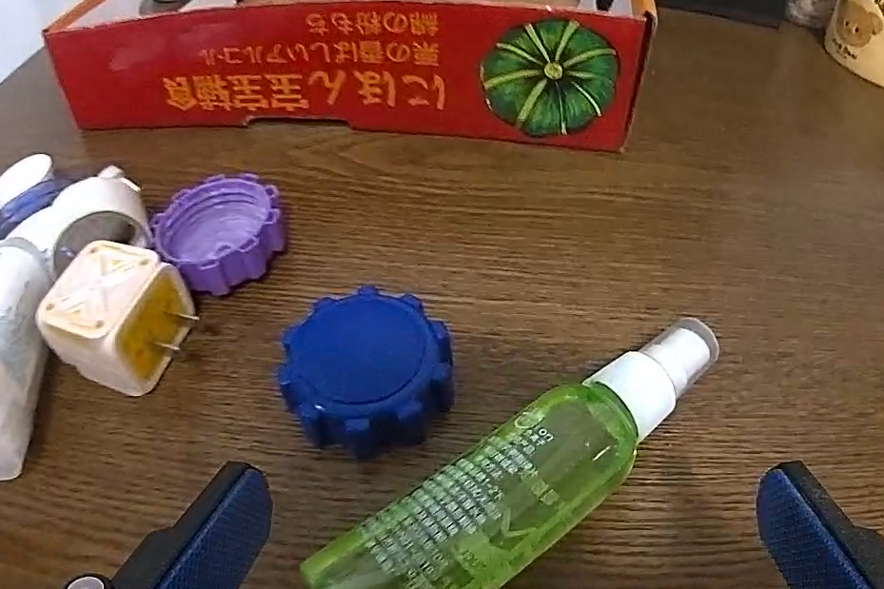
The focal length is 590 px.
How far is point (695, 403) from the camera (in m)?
0.18
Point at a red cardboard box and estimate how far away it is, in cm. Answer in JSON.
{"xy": [354, 76], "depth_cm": 24.3}
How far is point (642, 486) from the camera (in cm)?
15.7
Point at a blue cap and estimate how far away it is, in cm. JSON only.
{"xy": [362, 370], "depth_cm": 15.9}
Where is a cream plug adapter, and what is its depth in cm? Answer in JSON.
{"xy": [114, 314], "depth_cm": 14.7}
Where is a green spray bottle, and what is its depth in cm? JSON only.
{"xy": [496, 504], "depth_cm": 12.2}
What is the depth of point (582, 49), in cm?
22.4
